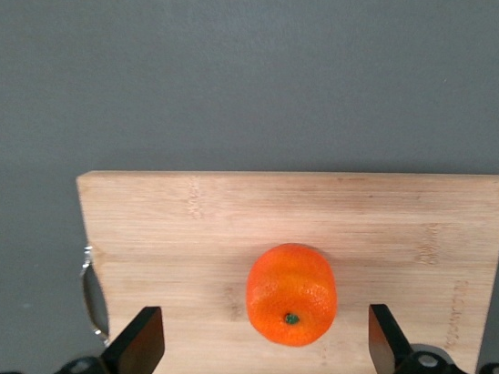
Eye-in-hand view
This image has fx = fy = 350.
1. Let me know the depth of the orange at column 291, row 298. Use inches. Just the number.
9.1
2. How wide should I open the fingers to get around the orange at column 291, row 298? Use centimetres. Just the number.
6.2
